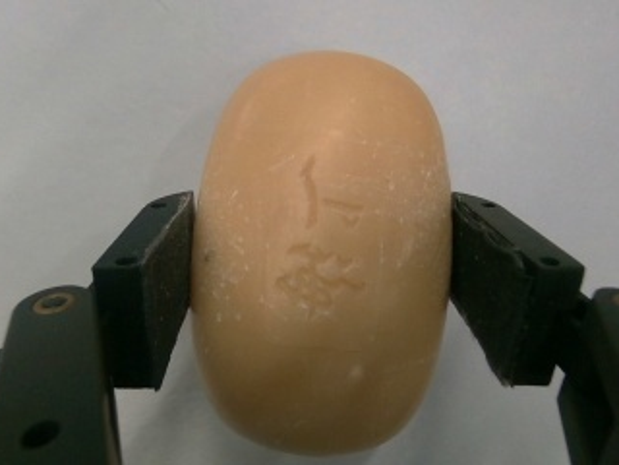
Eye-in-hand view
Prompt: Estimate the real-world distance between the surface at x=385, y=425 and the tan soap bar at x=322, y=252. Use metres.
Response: Approximately 0.040 m.

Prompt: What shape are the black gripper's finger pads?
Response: The finger pads are blocky, with straight edges and flat faces.

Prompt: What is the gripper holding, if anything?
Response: The gripper is holding a tan bar that looks like soap, with characters pressed into it.

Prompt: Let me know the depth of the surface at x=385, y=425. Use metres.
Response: Approximately 0.089 m.

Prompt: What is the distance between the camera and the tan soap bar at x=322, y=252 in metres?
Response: Approximately 0.082 m.

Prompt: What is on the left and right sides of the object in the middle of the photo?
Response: black gripper fingers

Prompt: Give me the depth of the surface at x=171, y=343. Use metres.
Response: Approximately 0.085 m.

